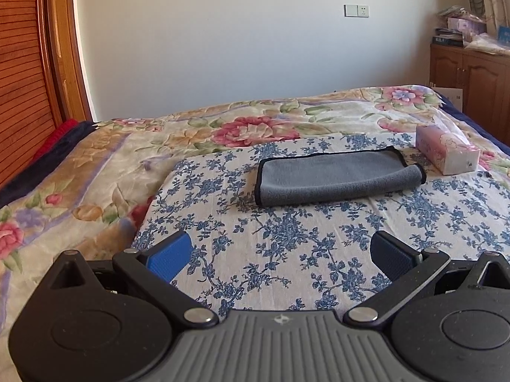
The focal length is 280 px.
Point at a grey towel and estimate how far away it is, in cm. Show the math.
Location: (336, 179)
Edges: (255, 184), (423, 168)
Apparent span = √((423 − 255)² + (184 − 168)²) = 169 px
True span ≈ 29.0 cm
Depth = focal length × true span / apparent span = 280 × 29.0 / 169 = 48.0 cm
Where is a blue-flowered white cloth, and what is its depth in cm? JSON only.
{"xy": [318, 247], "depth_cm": 35.0}
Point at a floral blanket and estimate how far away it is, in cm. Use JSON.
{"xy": [93, 164], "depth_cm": 62.1}
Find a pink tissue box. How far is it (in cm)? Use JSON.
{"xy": [448, 153], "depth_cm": 46.2}
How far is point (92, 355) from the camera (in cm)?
3.8
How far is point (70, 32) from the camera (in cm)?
128.1
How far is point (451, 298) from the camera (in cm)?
6.1
